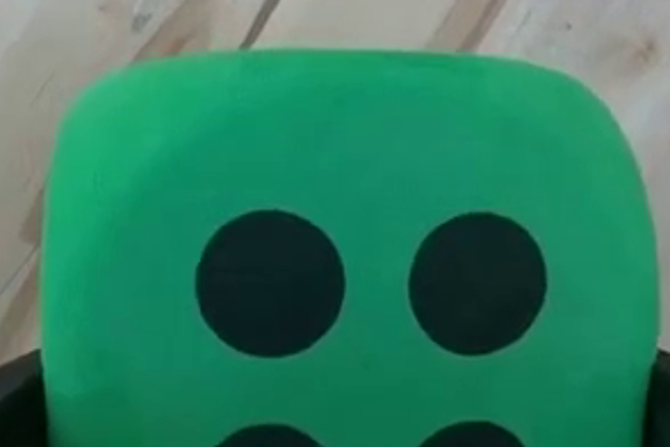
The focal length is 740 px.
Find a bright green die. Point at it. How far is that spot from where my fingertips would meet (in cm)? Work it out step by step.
Where the fingertips would meet: pixel (348, 370), depth ≈ 11.0 cm
Bright green die: pixel (352, 265), depth ≈ 8.4 cm
Forward = object depth − fingertip depth = 8.4 − 11.0 = -2.6 cm
Right of the fingertips ≈ -0.2 cm
Down from the fingertips ≈ -1.6 cm
Straight-line distance = √(forward² + right² + down²) = √((-2.6)² + (-0.2)² + (-1.6)²) = 3.1 cm
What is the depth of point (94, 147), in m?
0.083
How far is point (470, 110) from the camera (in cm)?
8.3
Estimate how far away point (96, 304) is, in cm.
8.3
